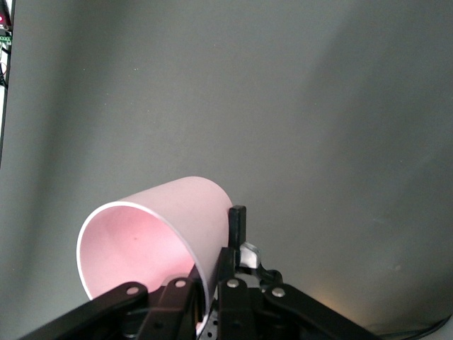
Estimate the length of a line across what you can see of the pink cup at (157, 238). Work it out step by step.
Physical size ≈ 9.1 cm
Opposite edges: (81, 231), (226, 246)
Size in the image = √((226 − 81)² + (246 − 231)²) = 146 px
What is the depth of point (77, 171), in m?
0.632
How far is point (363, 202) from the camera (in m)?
0.573
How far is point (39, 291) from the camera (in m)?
0.814
